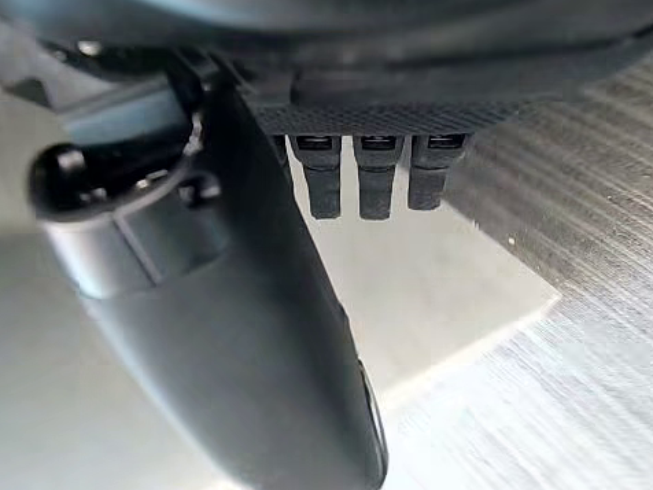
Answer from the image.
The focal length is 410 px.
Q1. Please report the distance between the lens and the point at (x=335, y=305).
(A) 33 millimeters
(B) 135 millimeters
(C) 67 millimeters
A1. (C)

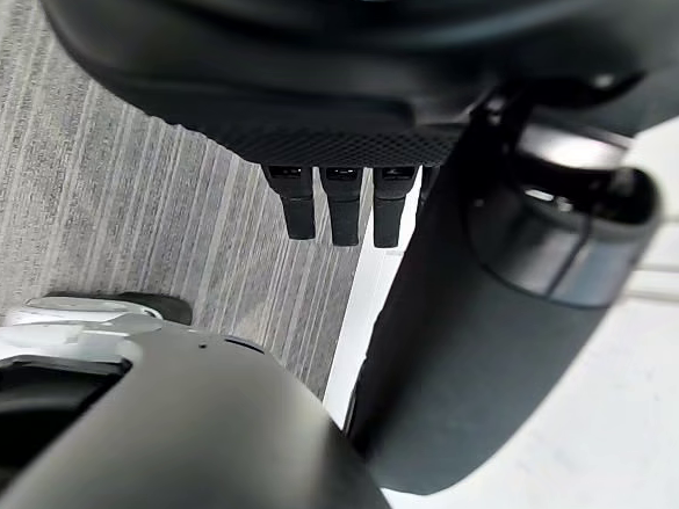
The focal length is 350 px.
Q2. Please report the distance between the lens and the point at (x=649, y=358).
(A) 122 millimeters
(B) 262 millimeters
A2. (B)

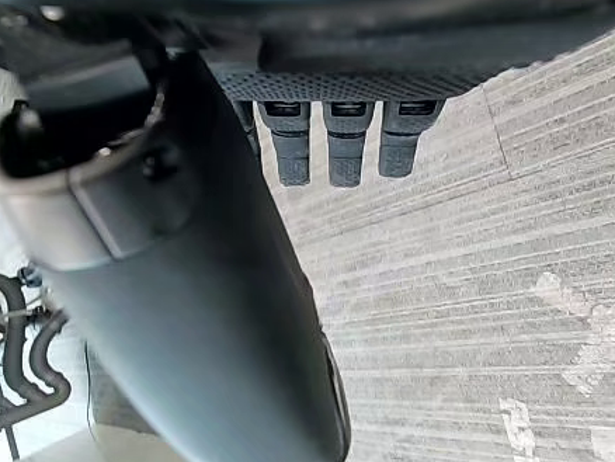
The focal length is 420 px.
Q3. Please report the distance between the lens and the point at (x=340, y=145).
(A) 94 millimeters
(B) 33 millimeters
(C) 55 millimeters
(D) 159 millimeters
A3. (D)

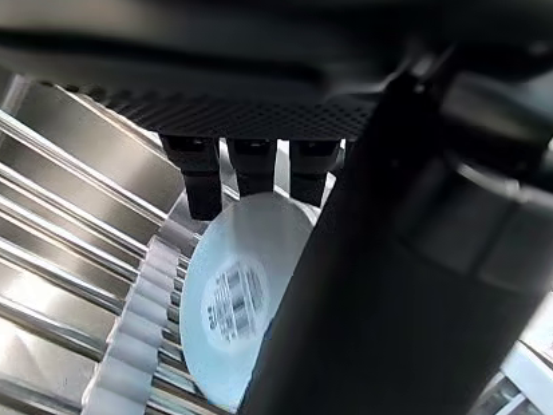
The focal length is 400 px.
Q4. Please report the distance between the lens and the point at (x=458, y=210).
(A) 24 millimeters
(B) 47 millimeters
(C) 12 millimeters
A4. (B)

